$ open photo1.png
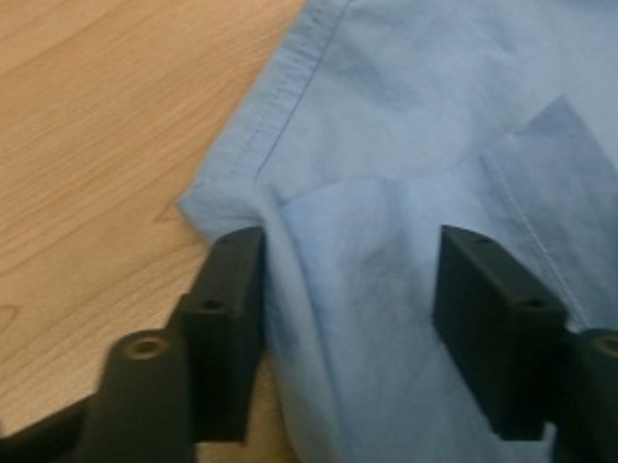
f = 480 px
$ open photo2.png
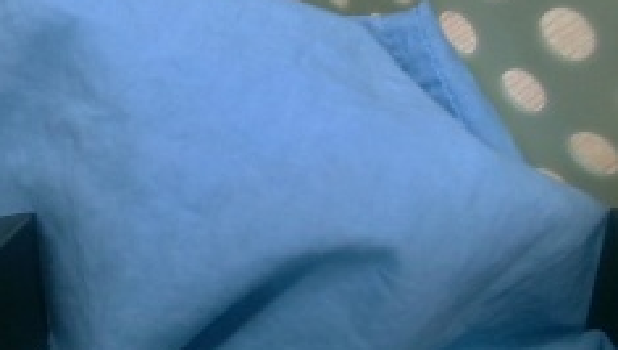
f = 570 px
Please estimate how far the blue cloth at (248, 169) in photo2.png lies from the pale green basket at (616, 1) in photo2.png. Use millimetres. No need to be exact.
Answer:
roughly 51 mm
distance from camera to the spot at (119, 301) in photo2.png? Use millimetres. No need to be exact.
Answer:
roughly 75 mm
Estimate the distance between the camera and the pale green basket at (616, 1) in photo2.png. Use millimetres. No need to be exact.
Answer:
roughly 77 mm
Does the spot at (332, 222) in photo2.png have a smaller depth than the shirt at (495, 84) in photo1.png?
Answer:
yes
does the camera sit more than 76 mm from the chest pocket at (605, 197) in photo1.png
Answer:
yes
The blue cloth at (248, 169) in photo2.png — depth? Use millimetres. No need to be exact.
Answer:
roughly 73 mm
